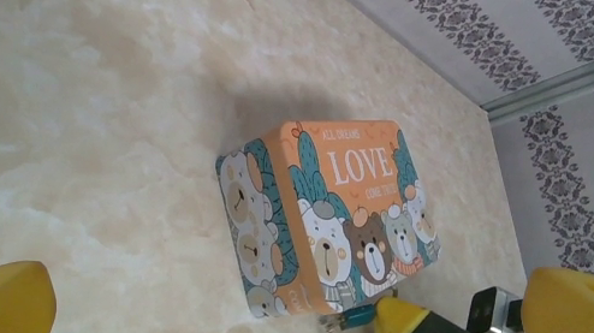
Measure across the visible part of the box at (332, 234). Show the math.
True span ≈ 12.8 cm
Opposite edges: (299, 121), (353, 306)
Span in the image = √((353 − 299)² + (306 − 121)²) = 193 px
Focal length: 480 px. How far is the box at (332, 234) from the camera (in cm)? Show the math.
Distance from the camera = focal length × true span ÷ span in the image = 480 × 12.8 ÷ 193 = 31.8 cm
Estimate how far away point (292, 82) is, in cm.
47.5
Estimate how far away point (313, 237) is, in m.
0.302
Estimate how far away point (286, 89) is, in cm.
46.2
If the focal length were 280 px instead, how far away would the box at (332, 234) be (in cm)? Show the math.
Distance from the camera = focal length × true span ÷ span in the image = 280 × 12.8 ÷ 193 = 18.6 cm
